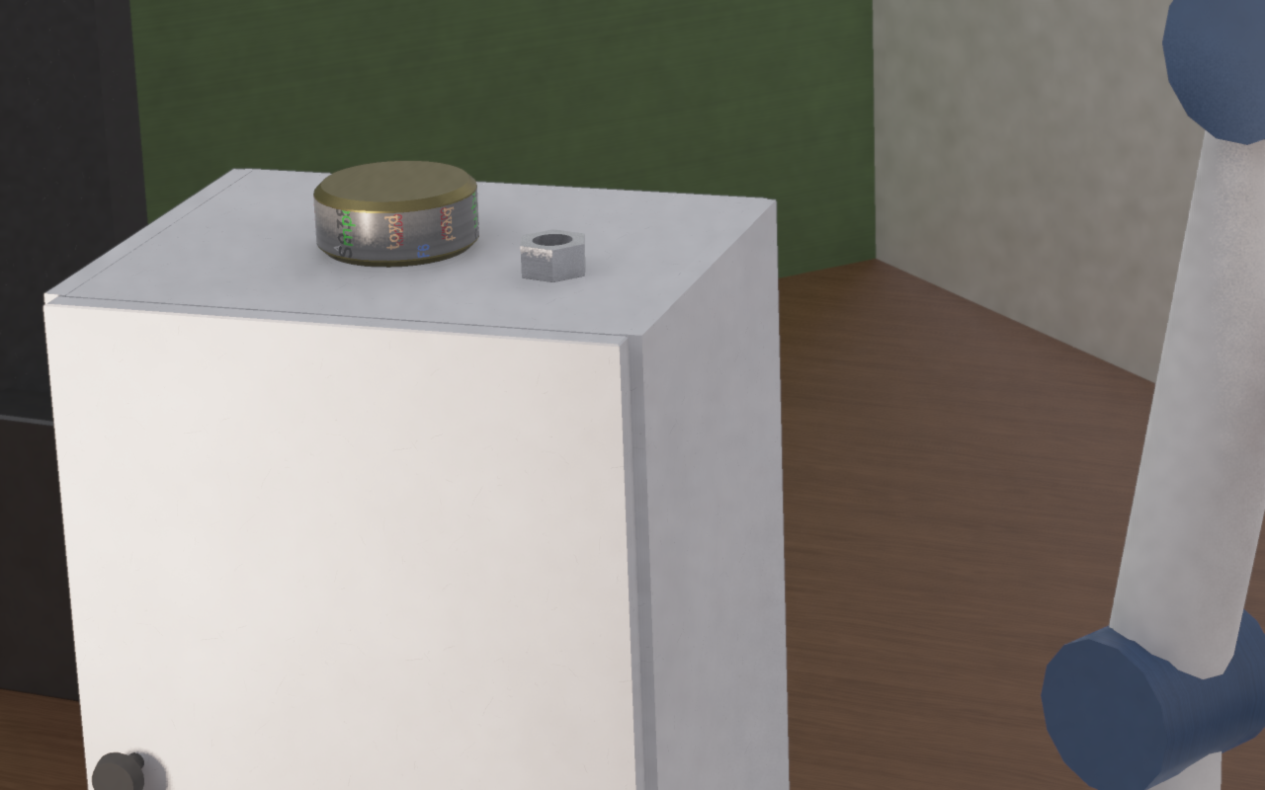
What's the range from the camera to the nut at <552, 256>? Answer in m.

Its depth is about 1.81 m.

Say how far the nut at <552, 256> is from the can at <396, 213>. Answer in m.

It's about 0.09 m.

Range to the can at <396, 213>? Answer in m.

Around 1.84 m.

As seen in the photo, which lies farther from the camera: the spot at pixel <1207, 727> or the spot at pixel <140, 187>?

The spot at pixel <140, 187> is further.

How far is the spot at pixel <1065, 778> located from the spot at pixel <1048, 633>? Answer in m.

Roughly 0.44 m in a straight line.

Pick the farther one: the spot at pixel <1048, 633> or the spot at pixel <388, 53>.

That would be the spot at pixel <388, 53>.

I'd like the distance from the camera to the spot at pixel <1098, 787>. Answer in m.

About 2.08 m from the camera.

